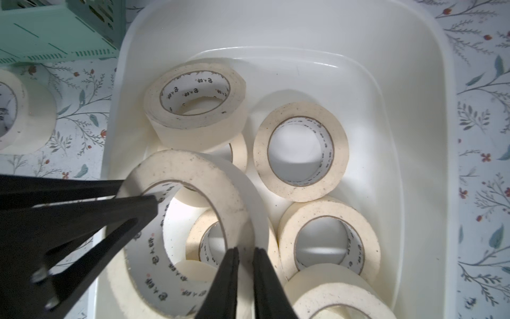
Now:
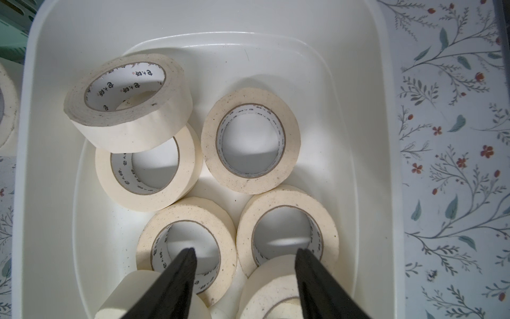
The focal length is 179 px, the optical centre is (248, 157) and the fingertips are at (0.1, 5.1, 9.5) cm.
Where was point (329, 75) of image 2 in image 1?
[379, 95]
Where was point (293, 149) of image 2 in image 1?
[340, 163]
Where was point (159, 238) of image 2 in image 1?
[206, 232]
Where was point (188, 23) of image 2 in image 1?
[248, 37]
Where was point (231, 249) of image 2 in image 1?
[274, 251]
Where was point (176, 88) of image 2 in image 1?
[241, 98]
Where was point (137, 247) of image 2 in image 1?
[188, 239]
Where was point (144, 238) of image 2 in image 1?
[195, 231]
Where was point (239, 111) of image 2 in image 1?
[288, 122]
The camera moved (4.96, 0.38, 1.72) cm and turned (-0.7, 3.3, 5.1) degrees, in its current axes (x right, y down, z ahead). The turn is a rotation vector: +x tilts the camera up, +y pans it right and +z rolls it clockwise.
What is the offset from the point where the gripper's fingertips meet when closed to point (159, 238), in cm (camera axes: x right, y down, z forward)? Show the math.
Match in image 1: (206, 232)
Lens distortion: small
Corrected for the turn = (206, 232) rotated by (0.7, -3.3, -5.1) degrees = (202, 234)
Shift in x = 202 - 159 = 43 px
Pixels from centre = 202 - 248 = -46 px
Depth = (focal length × move right - pixels from centre × move ahead) / shift = (179 × 4.96 - (-46) × 1.72) / 43 = (887.84 - (-79.12)) / 43 = 966.96 / 43 = 22.5 cm
Right of the camera ≈ -11.2 cm
Down from the camera ≈ 9.5 cm
From the fingertips = (right, down, depth) - fingertips = (-11.2, 9.5, 22.5) - (0.1, 5.1, 9.5) = (-11.3, 4.4, 13.0) cm
Is that point where the fingertips would close? no
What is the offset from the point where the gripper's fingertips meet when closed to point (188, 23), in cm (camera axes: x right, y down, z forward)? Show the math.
Match in image 1: (248, 37)
Lens distortion: small
Corrected for the turn = (248, 37) rotated by (0.7, -3.3, -5.1) degrees = (227, 34)
Shift in x = 227 - 188 = 39 px
Pixels from centre = 227 - 248 = -21 px
Depth = (focal length × move right - pixels from centre × move ahead) / shift = (179 × 4.96 - (-21) × 1.72) / 39 = (887.84 - (-36.12)) / 39 = 923.96 / 39 = 23.7 cm
Right of the camera ≈ -7.9 cm
Down from the camera ≈ -16.6 cm
From the fingertips = (right, down, depth) - fingertips = (-7.9, -16.6, 23.7) - (0.1, 5.1, 9.5) = (-8.0, -21.7, 14.2) cm
Is that point where the fingertips would close? no
